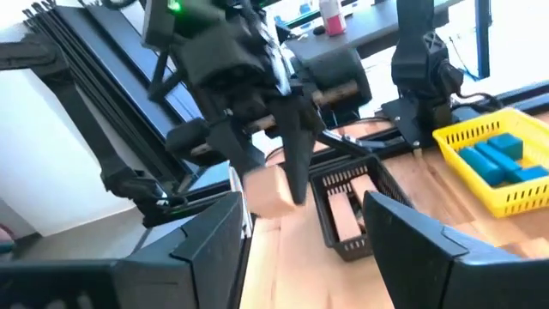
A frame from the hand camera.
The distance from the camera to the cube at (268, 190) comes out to 20.1 centimeters.
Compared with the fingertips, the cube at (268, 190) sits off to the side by 1.9 centimeters left.
